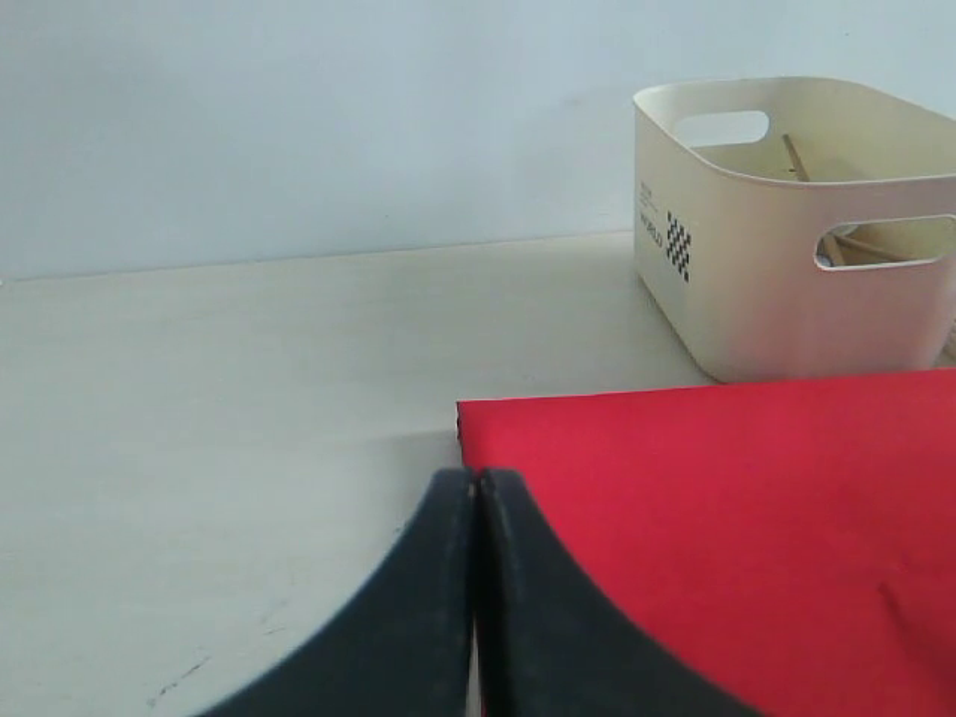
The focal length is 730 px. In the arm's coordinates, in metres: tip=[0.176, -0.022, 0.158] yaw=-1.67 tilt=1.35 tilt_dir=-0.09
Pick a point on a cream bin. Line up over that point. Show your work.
Cream bin: pixel (792, 254)
Going straight down, the gripper lands: below the image
Offset right in the image ≈ 0.168 m
Offset up in the image ≈ 0.281 m
Image right, in the arm's axes = (cos(yaw), sin(yaw)) = (cos(-1.67), sin(-1.67)) = (-0.099, -0.995)
Image up, in the arm's axes = (-sin(yaw), cos(yaw)) = (0.995, -0.099)
Move = offset right · image right + offset up · image up = 0.168 · (-0.099, -0.995) + 0.281 · (0.995, -0.099) = (0.263, -0.195) m
Target = tip + move = (0.176, -0.022) + (0.263, -0.195) = (0.439, -0.217) m
Distance to move = √(0.263² + (-0.195)²) = 0.327 m
Lined up already (within 0.02 m)? 0.327 ≥ 0.02, so no
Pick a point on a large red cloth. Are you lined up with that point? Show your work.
Large red cloth: pixel (717, 510)
Going straight down, the gripper lands: below the image
Offset right in the image ≈ 0.105 m
Offset up in the image ≈ 0.168 m
Image right, in the arm's axes = (cos(yaw), sin(yaw)) = (cos(-1.67), sin(-1.67)) = (-0.099, -0.995)
Image up, in the arm's axes = (-sin(yaw), cos(yaw)) = (0.995, -0.099)
Move = offset right · image right + offset up · image up = 0.105 · (-0.099, -0.995) + 0.168 · (0.995, -0.099) = (0.157, -0.121) m
Target = tip + move = (0.176, -0.022) + (0.157, -0.121) = (0.333, -0.143) m
Distance to move = √(0.157² + (-0.121)²) = 0.198 m
Lined up (within 0.02 m)? 0.198 ≥ 0.02, so no
